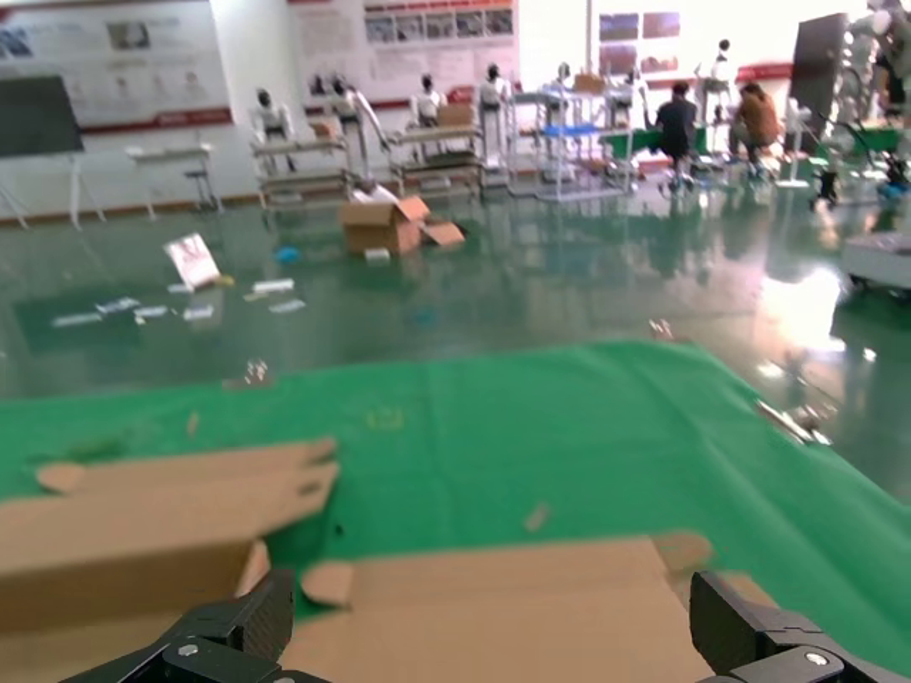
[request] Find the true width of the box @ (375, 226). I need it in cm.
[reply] Approximately 34.6 centimeters
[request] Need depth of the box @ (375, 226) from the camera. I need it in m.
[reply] Approximately 4.330 meters
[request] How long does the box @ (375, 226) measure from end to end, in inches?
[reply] Approximately 24.5 inches
